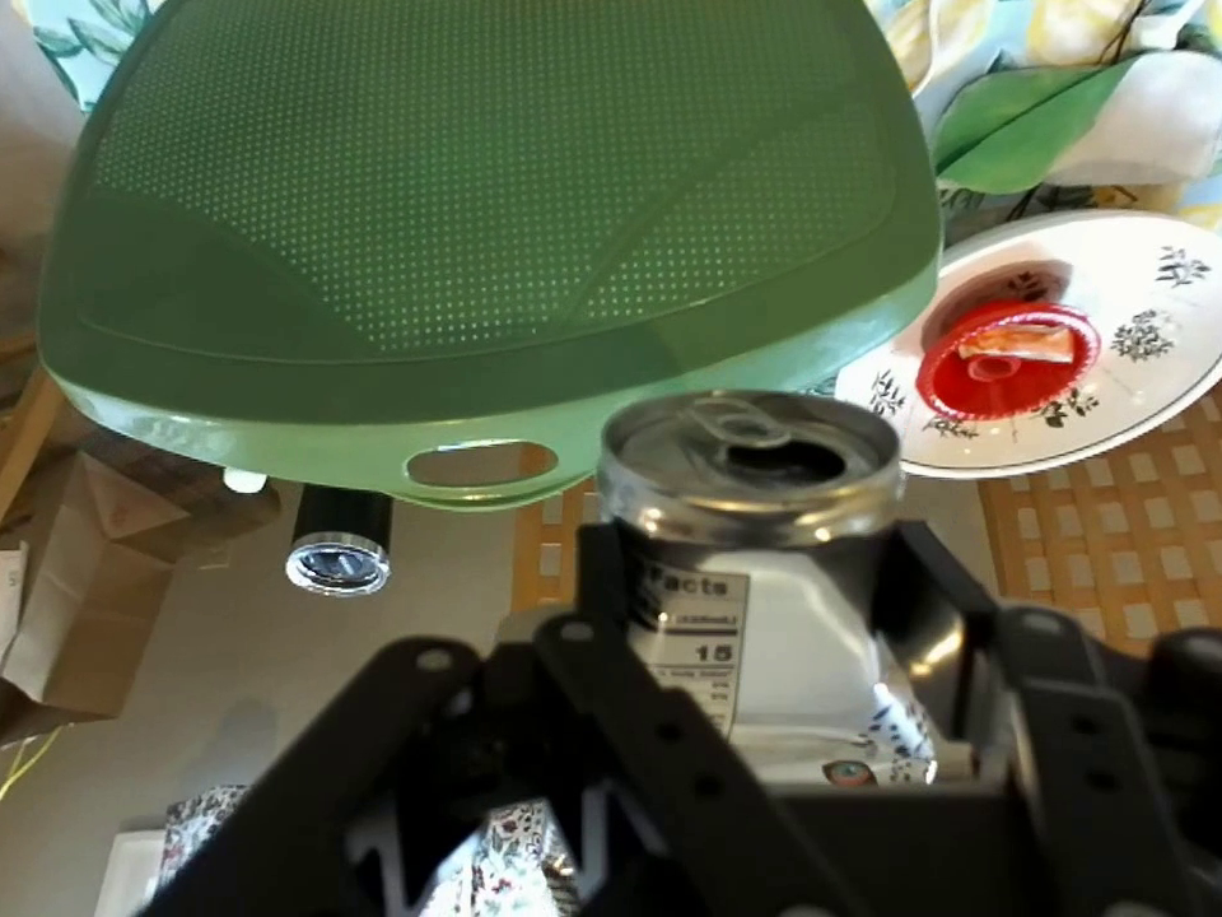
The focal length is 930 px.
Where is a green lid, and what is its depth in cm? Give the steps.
Pixel: (449, 220)
Opposite edges: (49, 254), (937, 254)
Size in the image = 937 − 49 = 888 px
Physical size ≈ 26.8 cm
Depth = focal length × physical size / size in the image = 930 × 26.8 / 888 = 28.1 cm
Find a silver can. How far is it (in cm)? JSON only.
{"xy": [750, 475], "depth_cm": 16.1}
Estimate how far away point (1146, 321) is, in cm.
81.6
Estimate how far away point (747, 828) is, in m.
0.08
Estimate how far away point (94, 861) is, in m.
1.73
